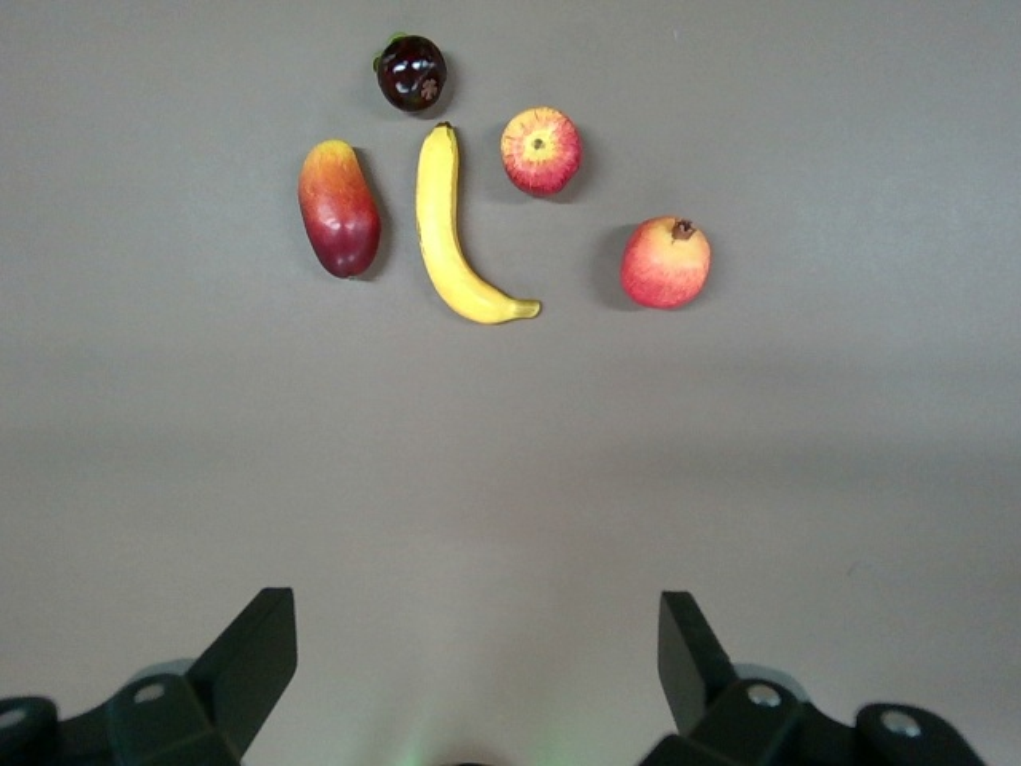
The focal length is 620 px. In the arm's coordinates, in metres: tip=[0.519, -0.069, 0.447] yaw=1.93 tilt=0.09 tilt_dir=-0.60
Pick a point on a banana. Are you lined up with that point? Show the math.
Banana: pixel (445, 241)
Where the gripper would land: (539, 388)
Offset right in the picture ≈ -0.081 m
Offset up in the picture ≈ 0.140 m
Picture right, in the arm's axes = (cos(yaw), sin(yaw)) = (cos(1.93), sin(1.93)) = (-0.352, 0.936)
Picture up, in the arm's axes = (-sin(yaw), cos(yaw)) = (-0.936, -0.352)
Move = offset right × picture right + offset up × picture up = -0.081 × (-0.352, 0.936) + 0.140 × (-0.936, -0.352) = (-0.103, -0.125) m
Goal = tip + move = (0.519, -0.069) + (-0.103, -0.125) = (0.416, -0.194) m
Distance to move = √((-0.103)² + (-0.125)²) = 0.162 m
Lined up (within 0.02 m)? 0.162 ≥ 0.02, so no
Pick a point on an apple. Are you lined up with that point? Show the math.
Apple: pixel (541, 153)
Where the gripper would land: (539, 388)
Offset right in the picture ≈ 0.007 m
Offset up in the picture ≈ 0.207 m
Picture right, in the arm's axes = (cos(yaw), sin(yaw)) = (cos(1.93), sin(1.93)) = (-0.352, 0.936)
Picture up, in the arm's axes = (-sin(yaw), cos(yaw)) = (-0.936, -0.352)
Move = offset right × picture right + offset up × picture up = 0.007 × (-0.352, 0.936) + 0.207 × (-0.936, -0.352) = (-0.196, -0.066) m
Goal = tip + move = (0.519, -0.069) + (-0.196, -0.066) = (0.323, -0.135) m
Distance to move = √((-0.196)² + (-0.066)²) = 0.207 m
Lined up (within 0.02 m)? 0.207 ≥ 0.02, so no
